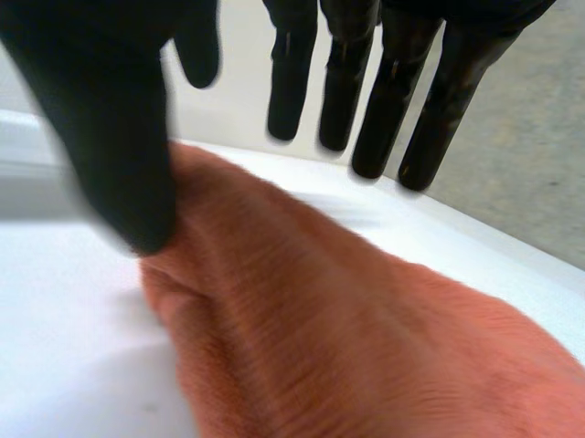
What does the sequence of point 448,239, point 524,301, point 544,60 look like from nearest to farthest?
1. point 524,301
2. point 448,239
3. point 544,60

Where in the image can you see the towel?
(366, 347)

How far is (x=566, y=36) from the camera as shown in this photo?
53.9 cm

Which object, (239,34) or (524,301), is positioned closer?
(524,301)

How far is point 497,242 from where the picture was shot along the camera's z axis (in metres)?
0.518

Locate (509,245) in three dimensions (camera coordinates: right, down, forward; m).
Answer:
(0.323, 0.043, 0.523)

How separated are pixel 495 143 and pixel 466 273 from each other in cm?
37.1

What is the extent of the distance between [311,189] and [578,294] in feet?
1.076

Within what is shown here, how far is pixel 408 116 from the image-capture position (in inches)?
30.08

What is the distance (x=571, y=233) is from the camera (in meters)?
0.524

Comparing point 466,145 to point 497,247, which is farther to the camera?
point 466,145

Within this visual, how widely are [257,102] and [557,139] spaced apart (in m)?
0.476

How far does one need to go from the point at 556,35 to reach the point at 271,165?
1.582ft

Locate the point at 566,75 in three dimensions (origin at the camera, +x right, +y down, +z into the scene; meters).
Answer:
(0.417, -0.212, 0.537)

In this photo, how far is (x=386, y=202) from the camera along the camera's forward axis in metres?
0.551

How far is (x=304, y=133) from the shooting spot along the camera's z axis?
0.696m

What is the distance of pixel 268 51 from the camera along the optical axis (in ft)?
1.958

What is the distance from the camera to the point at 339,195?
506 mm

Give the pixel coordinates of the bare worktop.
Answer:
[74,347]
